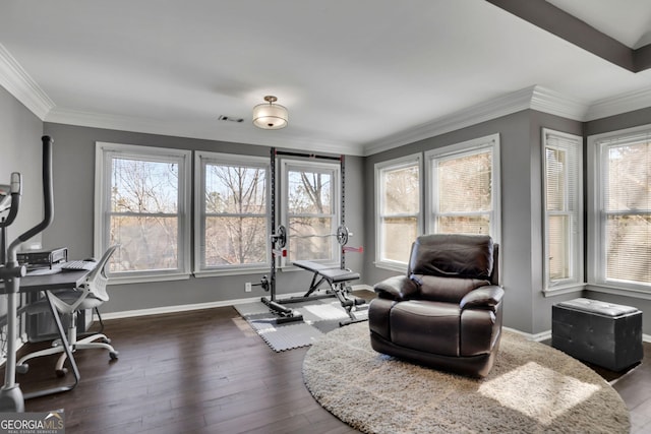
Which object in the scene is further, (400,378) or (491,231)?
(491,231)

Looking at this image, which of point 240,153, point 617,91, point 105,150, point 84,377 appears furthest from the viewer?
point 240,153

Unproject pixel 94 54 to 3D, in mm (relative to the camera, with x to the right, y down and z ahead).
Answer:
(-1771, -1245, 2555)

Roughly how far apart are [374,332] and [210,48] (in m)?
2.57

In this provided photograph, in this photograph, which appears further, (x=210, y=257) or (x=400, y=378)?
(x=210, y=257)

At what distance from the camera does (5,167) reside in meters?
2.83

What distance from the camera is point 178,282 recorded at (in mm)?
4371

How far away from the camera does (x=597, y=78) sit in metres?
3.00

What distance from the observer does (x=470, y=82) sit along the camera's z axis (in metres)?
3.11

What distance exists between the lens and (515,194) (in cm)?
348

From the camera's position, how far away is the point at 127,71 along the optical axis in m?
2.85

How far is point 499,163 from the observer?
3.61 metres

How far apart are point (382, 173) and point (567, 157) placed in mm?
2481

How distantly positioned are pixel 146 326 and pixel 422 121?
412cm

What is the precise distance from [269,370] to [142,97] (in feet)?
9.64

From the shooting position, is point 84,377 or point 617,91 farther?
point 617,91

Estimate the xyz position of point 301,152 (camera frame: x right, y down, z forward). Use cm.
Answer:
(-37, -99, 516)

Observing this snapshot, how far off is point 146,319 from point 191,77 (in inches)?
111

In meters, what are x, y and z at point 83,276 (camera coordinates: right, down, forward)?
(-1.80, 0.45, 2.49)

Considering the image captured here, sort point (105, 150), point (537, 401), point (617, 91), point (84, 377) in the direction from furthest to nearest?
point (105, 150)
point (617, 91)
point (84, 377)
point (537, 401)

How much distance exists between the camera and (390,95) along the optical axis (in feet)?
11.3

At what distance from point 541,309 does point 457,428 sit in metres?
2.19

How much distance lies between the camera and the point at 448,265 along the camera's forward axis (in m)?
3.18
